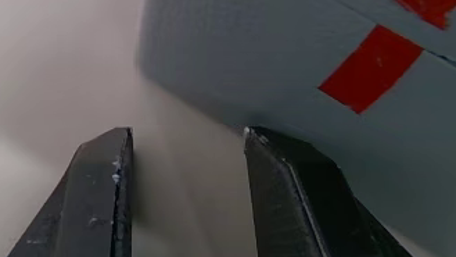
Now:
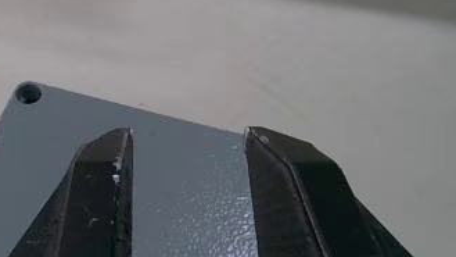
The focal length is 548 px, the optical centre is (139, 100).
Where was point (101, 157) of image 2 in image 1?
on the gripper
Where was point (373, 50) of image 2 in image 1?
out of view
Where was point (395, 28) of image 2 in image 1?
out of view
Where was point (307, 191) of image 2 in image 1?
on the gripper
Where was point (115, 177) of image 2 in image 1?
on the gripper
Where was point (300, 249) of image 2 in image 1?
on the gripper
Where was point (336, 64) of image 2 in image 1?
out of view
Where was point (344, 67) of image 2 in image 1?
out of view
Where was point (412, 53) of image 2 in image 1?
out of view
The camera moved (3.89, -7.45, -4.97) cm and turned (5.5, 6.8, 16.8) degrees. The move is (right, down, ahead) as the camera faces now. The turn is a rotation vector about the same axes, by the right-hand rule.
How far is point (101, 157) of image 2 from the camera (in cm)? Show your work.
Same point in image 1: it moves with the camera, so can't triangulate
Depth ≈ 7.7 cm
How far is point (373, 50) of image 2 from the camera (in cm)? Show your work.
Same point in image 1: out of view, so can't triangulate
Depth ≈ 25.5 cm
